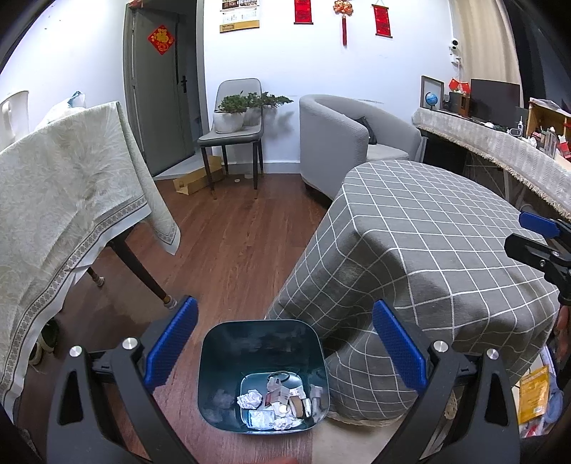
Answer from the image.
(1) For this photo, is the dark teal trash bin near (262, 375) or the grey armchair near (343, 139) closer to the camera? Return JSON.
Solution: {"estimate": "dark teal trash bin"}
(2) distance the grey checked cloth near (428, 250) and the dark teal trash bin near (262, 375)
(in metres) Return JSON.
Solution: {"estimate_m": 0.563}
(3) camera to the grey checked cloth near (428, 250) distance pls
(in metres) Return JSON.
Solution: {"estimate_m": 0.204}
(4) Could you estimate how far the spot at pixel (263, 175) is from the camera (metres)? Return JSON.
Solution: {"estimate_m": 1.748}
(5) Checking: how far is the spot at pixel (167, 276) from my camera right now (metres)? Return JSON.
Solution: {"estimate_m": 0.873}
